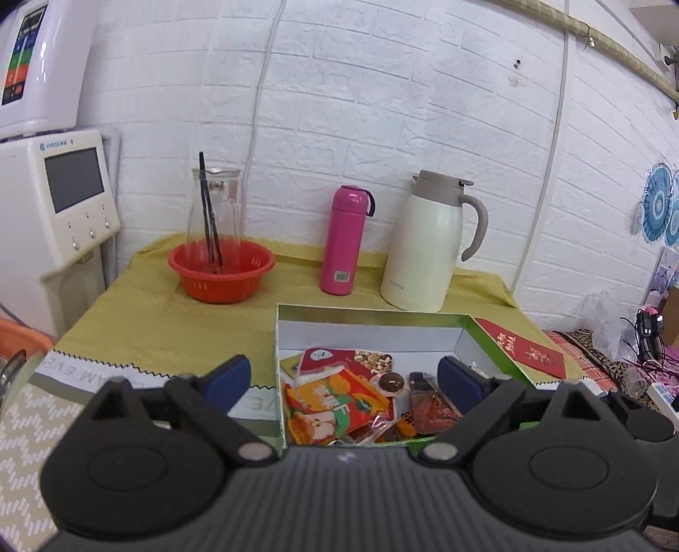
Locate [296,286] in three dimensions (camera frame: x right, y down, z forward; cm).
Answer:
(-10.1, 0.9, 59.7)

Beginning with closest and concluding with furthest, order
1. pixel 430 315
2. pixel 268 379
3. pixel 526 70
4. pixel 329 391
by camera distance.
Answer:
1. pixel 329 391
2. pixel 268 379
3. pixel 430 315
4. pixel 526 70

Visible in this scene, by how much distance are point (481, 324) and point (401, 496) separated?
1.943 ft

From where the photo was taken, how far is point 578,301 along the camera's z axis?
834mm

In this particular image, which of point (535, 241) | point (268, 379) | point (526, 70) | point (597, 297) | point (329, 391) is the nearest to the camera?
point (329, 391)

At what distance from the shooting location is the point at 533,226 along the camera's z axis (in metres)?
0.70

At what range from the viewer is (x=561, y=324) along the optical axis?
2.809ft

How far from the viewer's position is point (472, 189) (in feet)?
2.10

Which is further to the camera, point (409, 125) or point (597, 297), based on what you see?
point (597, 297)

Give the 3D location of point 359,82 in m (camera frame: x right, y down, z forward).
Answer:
(0.018, -0.381, 0.518)

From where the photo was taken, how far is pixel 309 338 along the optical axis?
0.41 metres

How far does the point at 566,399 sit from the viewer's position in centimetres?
7.2

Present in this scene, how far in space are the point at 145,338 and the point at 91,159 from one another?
38.0cm

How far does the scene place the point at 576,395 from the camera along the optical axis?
7.4cm

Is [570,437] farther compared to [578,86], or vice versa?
[578,86]

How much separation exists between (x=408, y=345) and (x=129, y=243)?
0.61 meters

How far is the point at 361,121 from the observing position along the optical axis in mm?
552

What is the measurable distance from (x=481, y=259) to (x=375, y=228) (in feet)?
0.91

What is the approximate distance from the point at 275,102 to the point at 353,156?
185 millimetres

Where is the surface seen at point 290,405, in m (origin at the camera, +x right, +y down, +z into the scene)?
(-0.050, 0.103, 0.248)

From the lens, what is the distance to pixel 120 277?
0.48 metres

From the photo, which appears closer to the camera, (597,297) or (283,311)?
(283,311)

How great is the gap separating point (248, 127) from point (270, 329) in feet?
1.23
